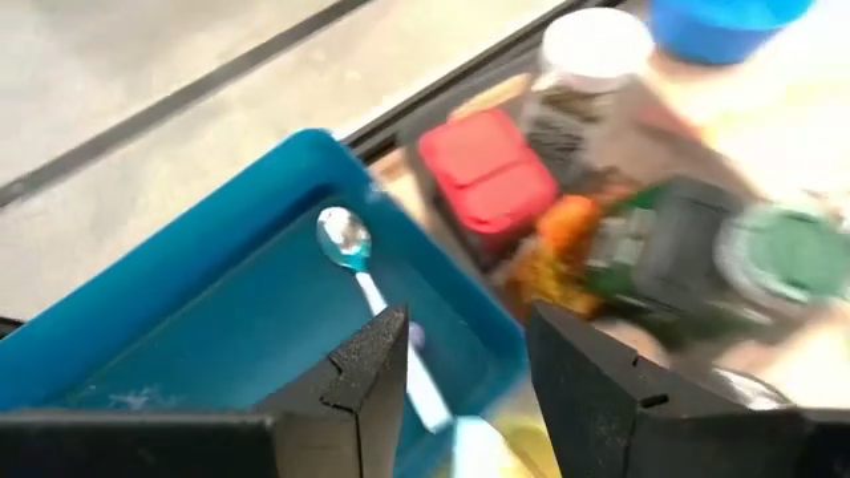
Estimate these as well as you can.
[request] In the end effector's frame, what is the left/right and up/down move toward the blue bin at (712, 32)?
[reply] right 19.3 centimeters and up 9.4 centimeters
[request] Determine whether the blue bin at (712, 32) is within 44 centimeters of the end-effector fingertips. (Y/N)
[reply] Y
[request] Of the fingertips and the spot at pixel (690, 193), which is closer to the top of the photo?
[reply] the spot at pixel (690, 193)
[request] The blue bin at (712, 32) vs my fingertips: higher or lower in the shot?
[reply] higher
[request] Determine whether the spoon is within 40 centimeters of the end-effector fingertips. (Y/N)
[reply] Y
